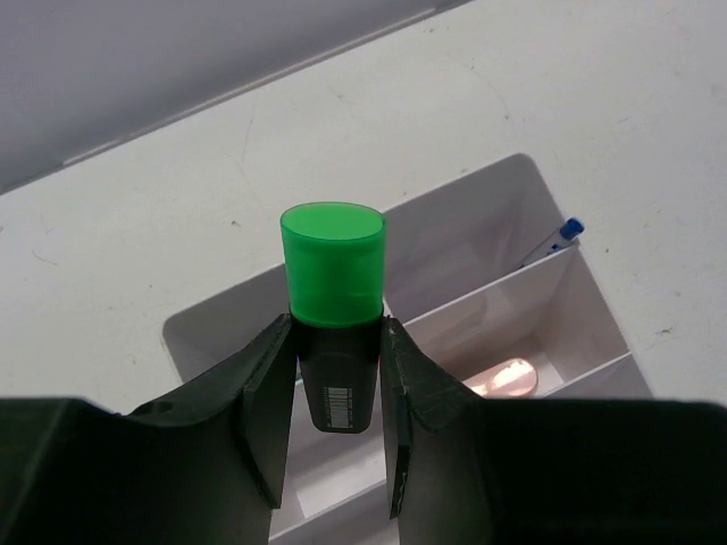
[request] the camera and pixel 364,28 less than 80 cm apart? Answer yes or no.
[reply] yes
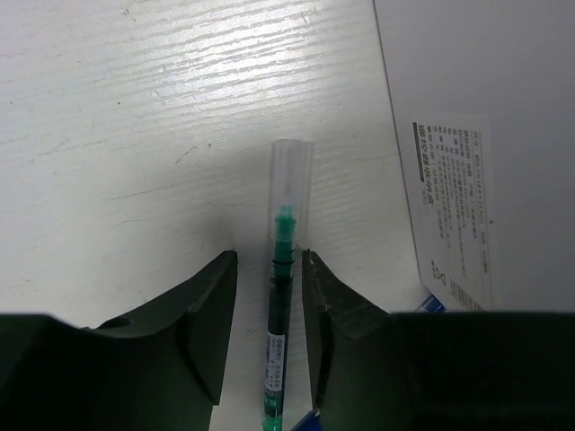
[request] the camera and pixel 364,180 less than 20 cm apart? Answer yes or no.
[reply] yes
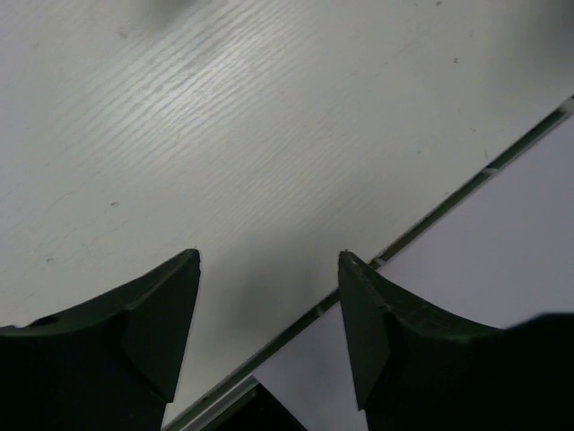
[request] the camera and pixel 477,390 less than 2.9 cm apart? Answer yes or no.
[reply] no
